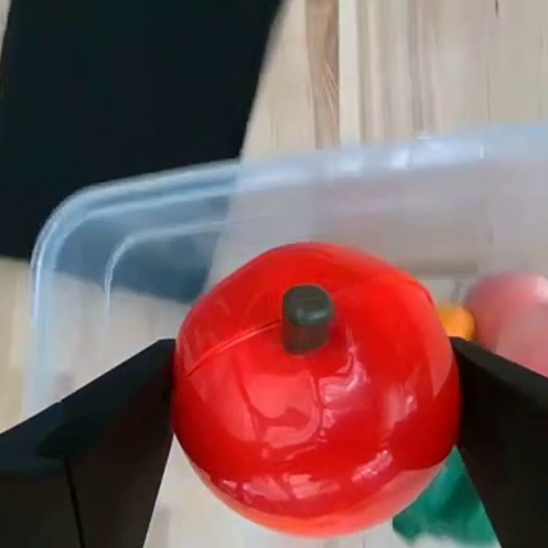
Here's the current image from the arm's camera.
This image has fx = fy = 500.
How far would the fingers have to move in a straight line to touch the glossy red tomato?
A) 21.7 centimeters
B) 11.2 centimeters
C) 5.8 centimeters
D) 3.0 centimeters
D
